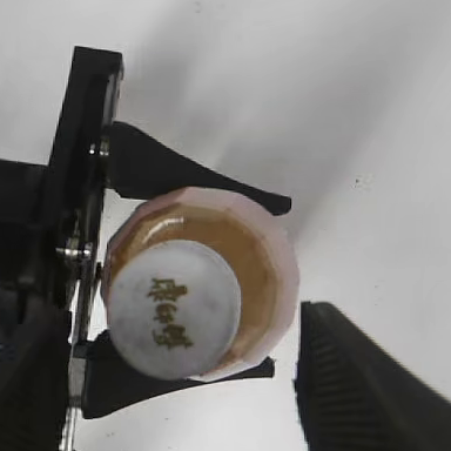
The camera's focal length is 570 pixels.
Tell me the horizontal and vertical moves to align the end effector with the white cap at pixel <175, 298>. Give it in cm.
left 0.2; up 1.2
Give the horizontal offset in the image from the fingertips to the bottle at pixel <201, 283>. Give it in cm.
right 0.4
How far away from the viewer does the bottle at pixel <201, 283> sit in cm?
11.8
